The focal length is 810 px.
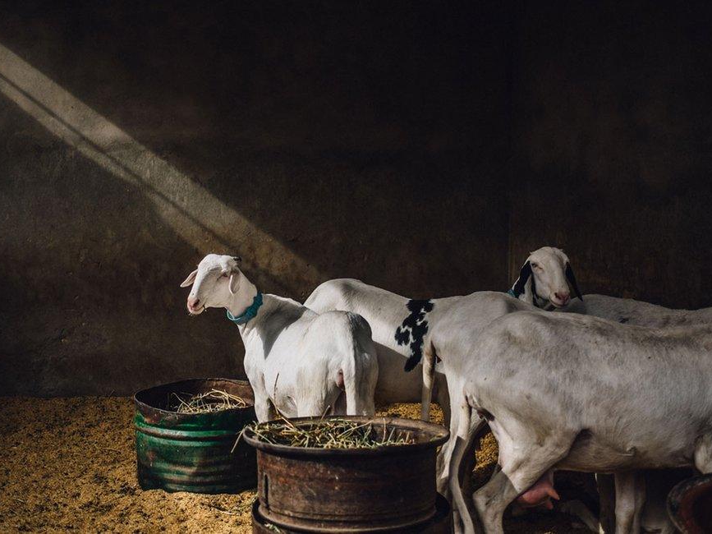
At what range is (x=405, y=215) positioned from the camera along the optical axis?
29.7 ft

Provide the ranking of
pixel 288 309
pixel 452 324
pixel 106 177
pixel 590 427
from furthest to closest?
pixel 106 177 > pixel 288 309 > pixel 452 324 > pixel 590 427

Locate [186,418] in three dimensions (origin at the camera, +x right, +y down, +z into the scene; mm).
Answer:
(-1103, 983, 5262)

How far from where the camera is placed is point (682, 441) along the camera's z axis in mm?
3820

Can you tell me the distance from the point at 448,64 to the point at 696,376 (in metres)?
6.08

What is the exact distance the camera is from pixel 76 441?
6.97 meters

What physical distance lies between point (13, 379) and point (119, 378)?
112 cm

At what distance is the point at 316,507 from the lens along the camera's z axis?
134 inches

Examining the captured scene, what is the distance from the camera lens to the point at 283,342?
17.2 feet

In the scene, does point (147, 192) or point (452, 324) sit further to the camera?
point (147, 192)

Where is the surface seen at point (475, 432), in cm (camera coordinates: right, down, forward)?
(66, 92, 452)

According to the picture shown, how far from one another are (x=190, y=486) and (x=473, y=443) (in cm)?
200

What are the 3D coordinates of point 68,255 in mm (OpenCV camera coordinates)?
(-3119, -120, 8779)

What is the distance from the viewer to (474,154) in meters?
9.21

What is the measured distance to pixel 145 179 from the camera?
8.84m

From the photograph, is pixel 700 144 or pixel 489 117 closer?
pixel 700 144

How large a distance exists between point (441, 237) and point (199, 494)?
15.2 ft

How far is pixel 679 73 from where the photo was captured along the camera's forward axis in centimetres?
648

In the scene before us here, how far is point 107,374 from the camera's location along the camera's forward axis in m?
8.79

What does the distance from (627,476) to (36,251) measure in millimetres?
6762

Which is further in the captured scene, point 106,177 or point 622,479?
point 106,177

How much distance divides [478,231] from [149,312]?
3766 millimetres

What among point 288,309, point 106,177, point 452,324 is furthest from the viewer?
point 106,177
